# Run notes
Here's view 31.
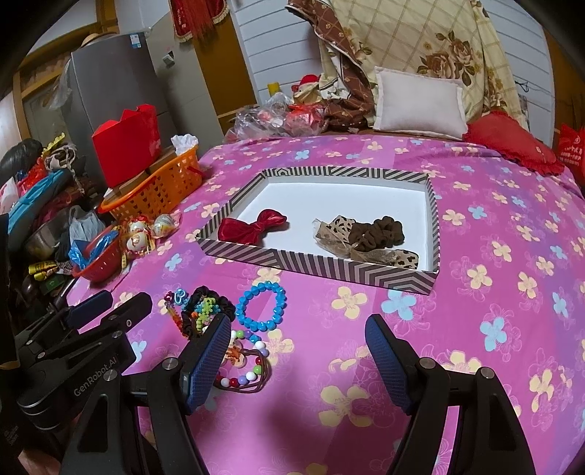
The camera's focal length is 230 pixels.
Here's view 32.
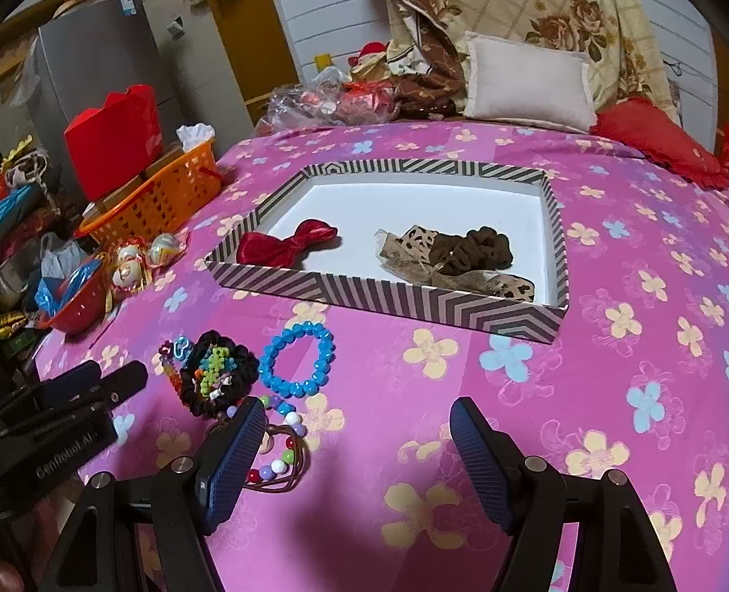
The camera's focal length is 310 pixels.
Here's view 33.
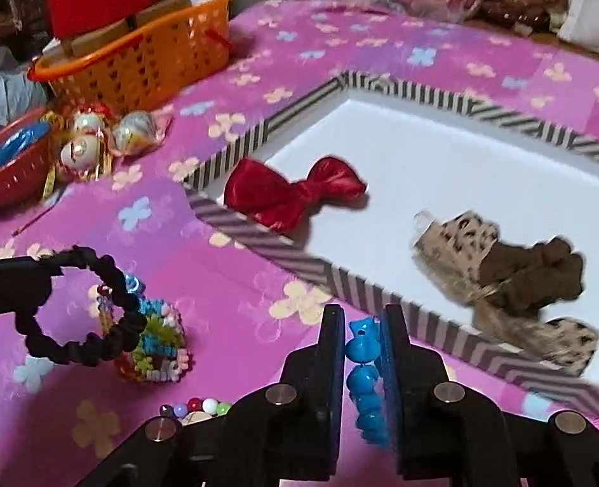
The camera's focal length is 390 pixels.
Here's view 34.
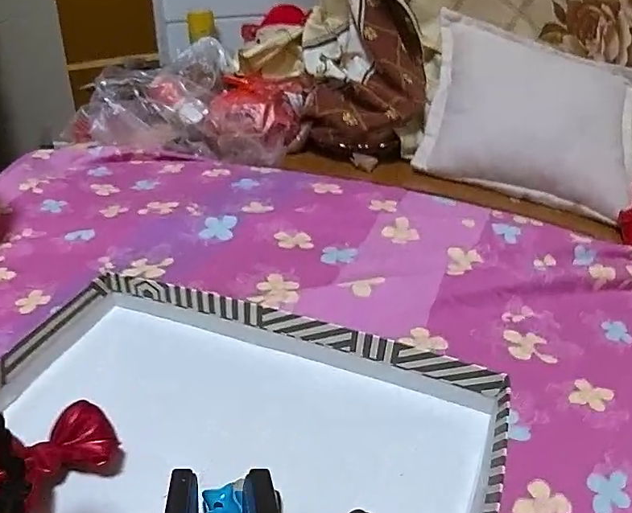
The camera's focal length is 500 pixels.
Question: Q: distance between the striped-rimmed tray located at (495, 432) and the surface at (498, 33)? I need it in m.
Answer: ~0.856 m

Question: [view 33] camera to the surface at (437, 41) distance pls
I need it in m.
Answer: ~0.541 m

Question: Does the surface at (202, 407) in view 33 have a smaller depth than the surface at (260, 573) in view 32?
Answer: No

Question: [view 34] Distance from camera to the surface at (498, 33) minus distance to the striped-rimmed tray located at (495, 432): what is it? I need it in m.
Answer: ~0.598 m

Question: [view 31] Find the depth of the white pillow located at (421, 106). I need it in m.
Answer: ~0.636 m

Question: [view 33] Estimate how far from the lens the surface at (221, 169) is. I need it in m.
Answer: ~0.320 m

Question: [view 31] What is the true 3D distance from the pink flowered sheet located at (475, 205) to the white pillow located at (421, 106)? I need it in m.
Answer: ~0.649 m

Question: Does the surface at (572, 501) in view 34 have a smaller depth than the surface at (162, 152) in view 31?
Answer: Yes

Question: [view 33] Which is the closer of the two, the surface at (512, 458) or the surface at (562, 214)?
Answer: The surface at (512, 458)

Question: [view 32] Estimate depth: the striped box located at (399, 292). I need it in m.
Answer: ~0.207 m

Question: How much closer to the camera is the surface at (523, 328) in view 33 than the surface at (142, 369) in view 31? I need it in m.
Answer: 0.039 m

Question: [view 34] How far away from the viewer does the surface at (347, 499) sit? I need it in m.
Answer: ~0.254 m

